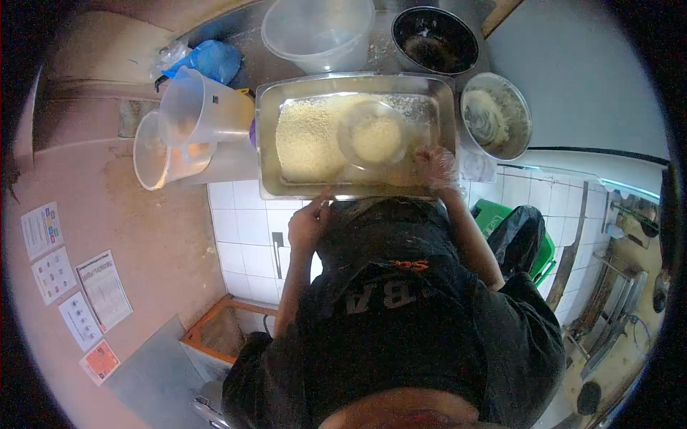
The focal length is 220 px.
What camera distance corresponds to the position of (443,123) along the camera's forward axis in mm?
533

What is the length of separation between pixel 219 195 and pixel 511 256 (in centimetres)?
210.1

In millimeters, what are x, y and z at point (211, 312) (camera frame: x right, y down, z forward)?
(-1220, 882, 1673)

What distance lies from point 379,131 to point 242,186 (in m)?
1.41

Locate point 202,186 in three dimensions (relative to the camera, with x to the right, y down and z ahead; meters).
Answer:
(-1.223, -0.287, 1.639)

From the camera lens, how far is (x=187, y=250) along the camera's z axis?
145.6cm

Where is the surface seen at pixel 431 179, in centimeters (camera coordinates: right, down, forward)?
(20.2, -9.0, 45.9)

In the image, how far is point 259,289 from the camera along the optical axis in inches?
74.04

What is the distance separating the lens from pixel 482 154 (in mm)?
539

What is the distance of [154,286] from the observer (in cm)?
107.0

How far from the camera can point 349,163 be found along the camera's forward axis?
58.7cm

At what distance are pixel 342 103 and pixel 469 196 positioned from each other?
127.0 cm

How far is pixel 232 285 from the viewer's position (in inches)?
77.20

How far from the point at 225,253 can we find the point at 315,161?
5.545ft

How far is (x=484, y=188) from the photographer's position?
4.482 feet

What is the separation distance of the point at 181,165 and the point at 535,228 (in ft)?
5.07

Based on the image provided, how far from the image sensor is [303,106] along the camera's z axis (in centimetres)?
58.3

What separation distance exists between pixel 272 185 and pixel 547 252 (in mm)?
1421
